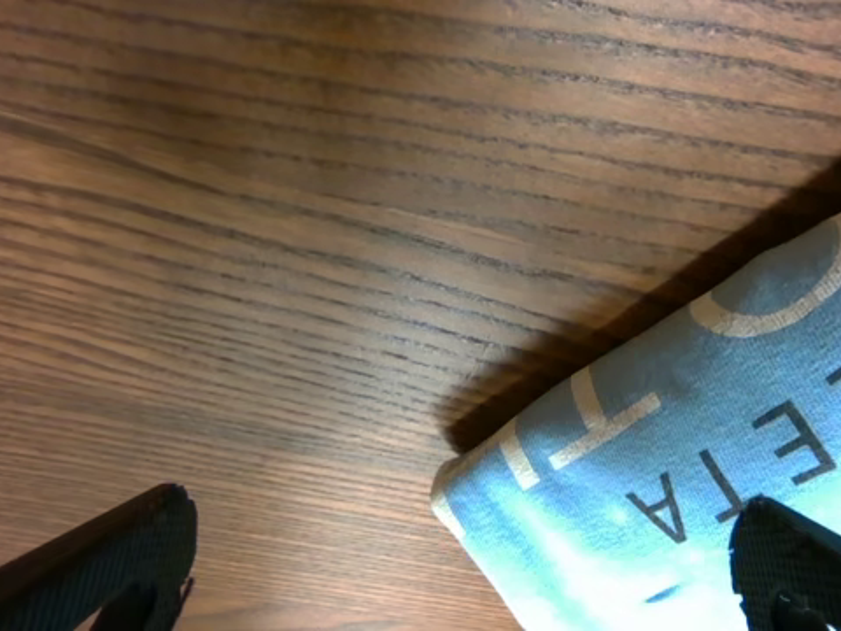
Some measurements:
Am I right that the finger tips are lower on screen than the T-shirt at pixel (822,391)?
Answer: Yes.
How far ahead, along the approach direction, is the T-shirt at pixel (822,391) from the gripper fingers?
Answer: Something like 3.4cm.
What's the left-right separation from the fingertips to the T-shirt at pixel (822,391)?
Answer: Roughly 7.9cm to the right for the T-shirt at pixel (822,391).
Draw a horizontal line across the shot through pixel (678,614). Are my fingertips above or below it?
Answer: The fingertips appear above pixel (678,614) in the shot.
